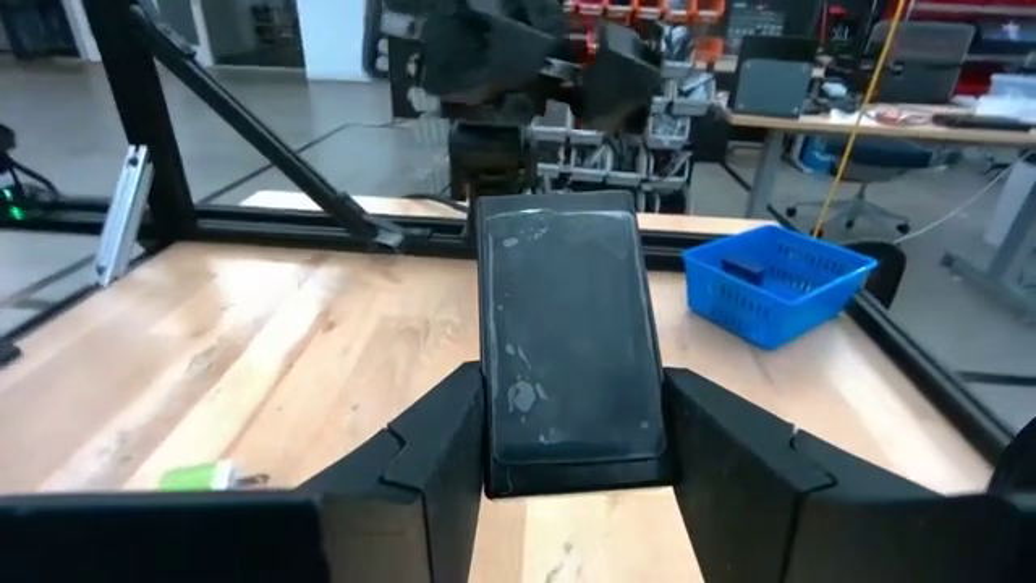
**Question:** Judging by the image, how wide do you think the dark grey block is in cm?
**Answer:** The dark grey block: about 3.3 centimeters.

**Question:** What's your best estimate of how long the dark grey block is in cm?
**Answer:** 5.8 centimeters end to end.

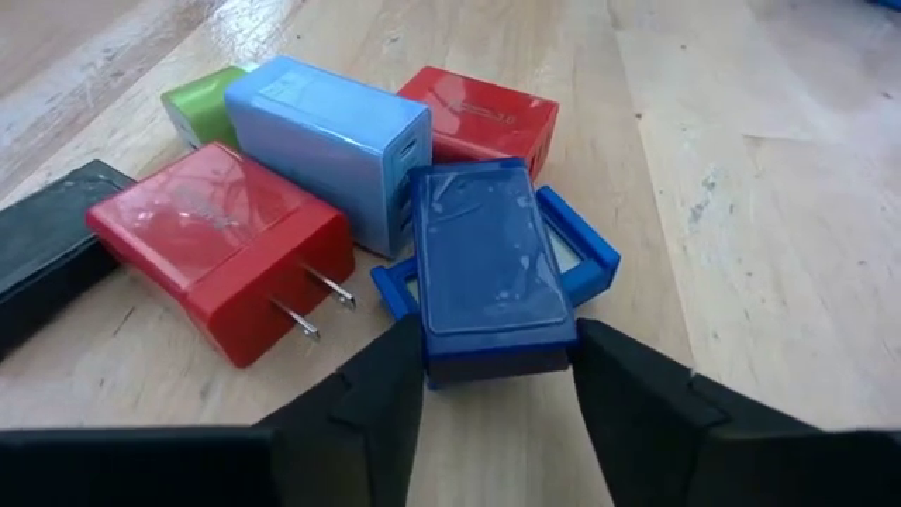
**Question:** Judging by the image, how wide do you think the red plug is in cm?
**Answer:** The red plug: about 6.1 centimeters.

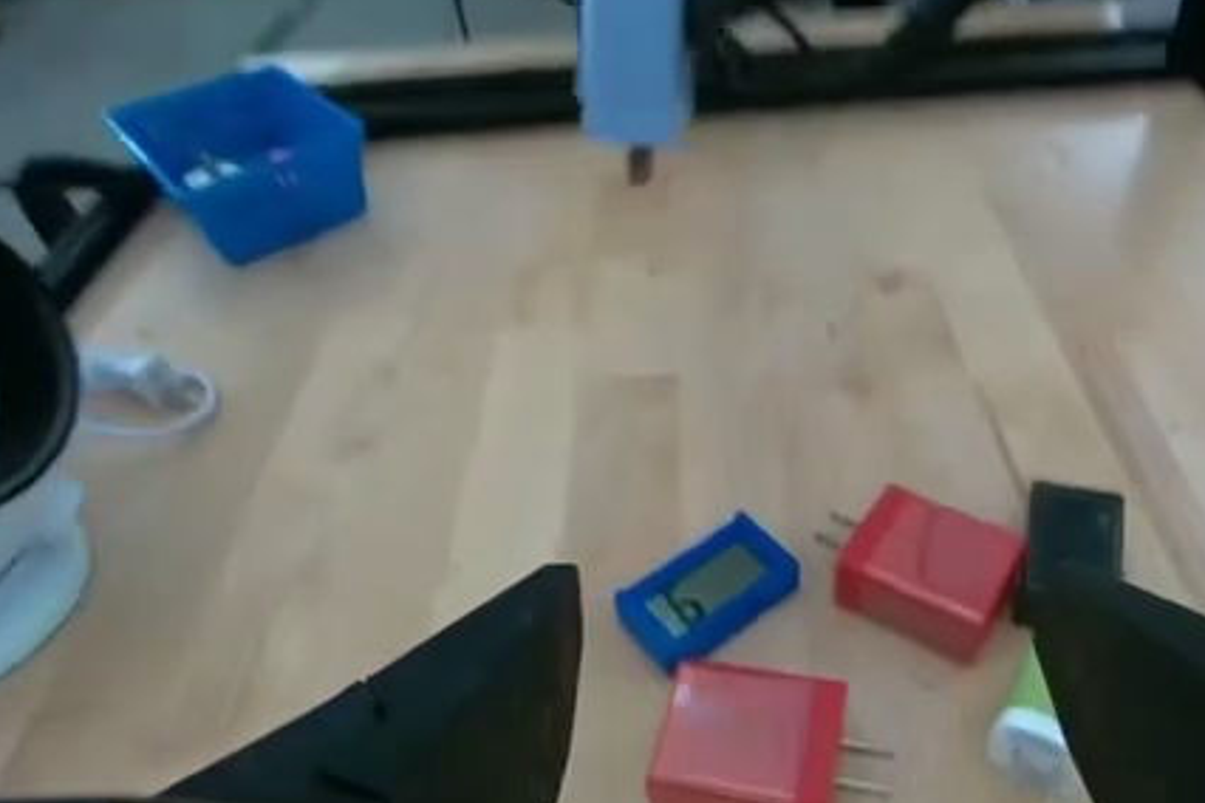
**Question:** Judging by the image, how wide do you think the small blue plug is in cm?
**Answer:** The small blue plug: about 3.6 centimeters.

